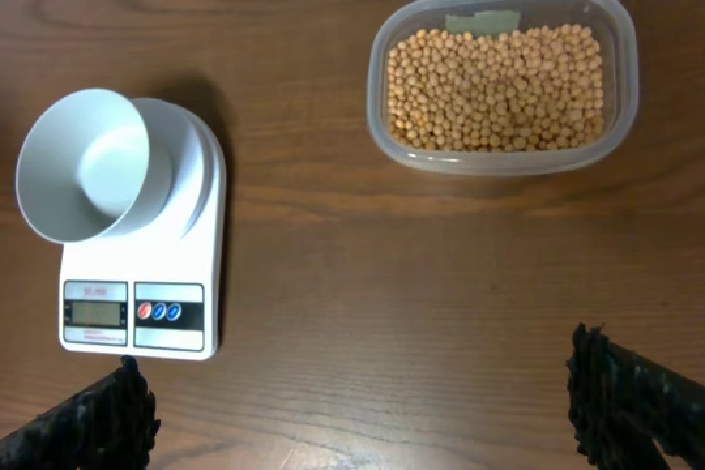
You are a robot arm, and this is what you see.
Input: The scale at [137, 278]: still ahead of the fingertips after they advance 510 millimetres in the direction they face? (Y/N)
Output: N
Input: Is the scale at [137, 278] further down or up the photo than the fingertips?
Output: up
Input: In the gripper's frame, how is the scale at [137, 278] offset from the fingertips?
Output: 177 millimetres left, then 113 millimetres down, then 236 millimetres forward
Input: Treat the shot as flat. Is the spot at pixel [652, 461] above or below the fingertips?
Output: below
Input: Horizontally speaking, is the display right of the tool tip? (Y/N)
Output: N
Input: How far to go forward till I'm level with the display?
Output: ~230 millimetres
